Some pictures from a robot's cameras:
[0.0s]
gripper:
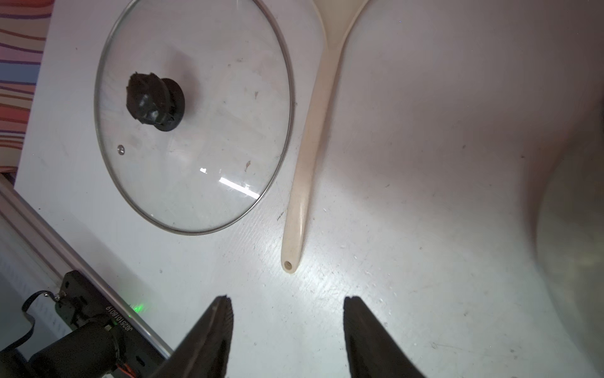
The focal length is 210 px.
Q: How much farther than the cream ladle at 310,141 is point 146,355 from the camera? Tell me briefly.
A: 0.068m more distance.
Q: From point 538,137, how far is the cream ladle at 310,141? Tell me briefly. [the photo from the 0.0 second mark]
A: I get 0.161m.
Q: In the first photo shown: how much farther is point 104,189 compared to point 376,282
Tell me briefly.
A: Roughly 0.086m.
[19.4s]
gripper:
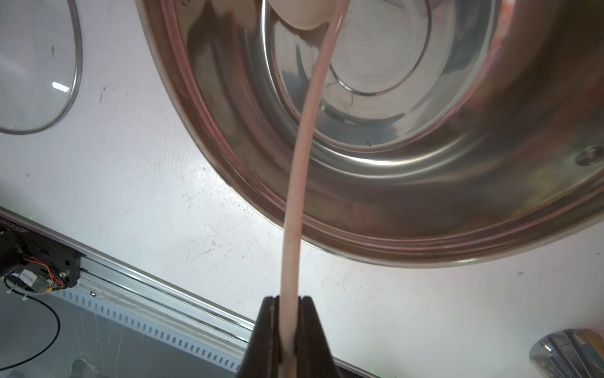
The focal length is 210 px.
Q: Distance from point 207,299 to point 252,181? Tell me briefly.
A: Somewhere around 0.278m.
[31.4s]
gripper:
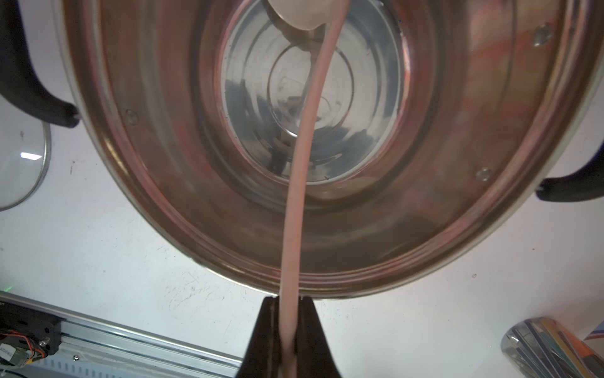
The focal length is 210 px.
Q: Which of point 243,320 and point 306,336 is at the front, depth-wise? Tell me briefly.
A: Point 306,336, it seems.
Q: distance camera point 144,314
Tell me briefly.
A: Estimated at 0.313m.
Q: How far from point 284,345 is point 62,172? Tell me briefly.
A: Estimated: 0.331m.
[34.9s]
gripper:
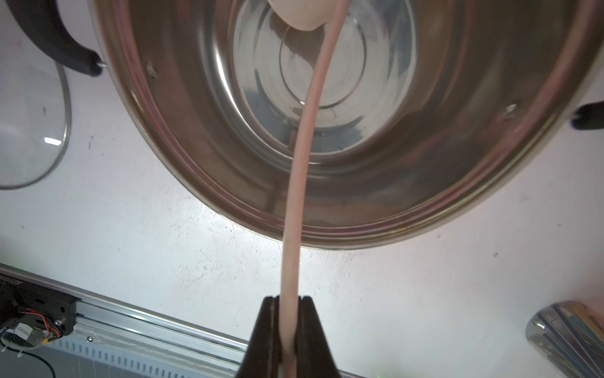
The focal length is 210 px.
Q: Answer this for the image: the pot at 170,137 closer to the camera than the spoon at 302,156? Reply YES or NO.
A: NO.
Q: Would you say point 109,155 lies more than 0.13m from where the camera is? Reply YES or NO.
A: YES.
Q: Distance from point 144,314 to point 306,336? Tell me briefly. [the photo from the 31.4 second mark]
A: Best guess: 0.353m.
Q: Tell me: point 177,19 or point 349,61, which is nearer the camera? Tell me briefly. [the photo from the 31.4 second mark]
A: Point 177,19 sits closer.
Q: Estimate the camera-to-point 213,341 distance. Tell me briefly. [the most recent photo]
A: Its depth is about 0.335m.
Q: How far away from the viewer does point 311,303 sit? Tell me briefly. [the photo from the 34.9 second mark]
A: Roughly 0.087m from the viewpoint.
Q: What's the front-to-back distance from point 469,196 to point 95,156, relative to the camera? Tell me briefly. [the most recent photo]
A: Close to 0.129m.
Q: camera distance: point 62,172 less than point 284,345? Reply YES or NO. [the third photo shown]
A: NO.
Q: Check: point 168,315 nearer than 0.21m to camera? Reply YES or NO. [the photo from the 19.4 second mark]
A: NO.
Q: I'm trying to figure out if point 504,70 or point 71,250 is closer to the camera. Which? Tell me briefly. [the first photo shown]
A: point 504,70
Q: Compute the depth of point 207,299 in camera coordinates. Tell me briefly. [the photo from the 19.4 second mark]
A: About 0.325m.
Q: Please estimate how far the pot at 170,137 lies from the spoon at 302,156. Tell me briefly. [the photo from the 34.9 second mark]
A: Close to 0.097m.
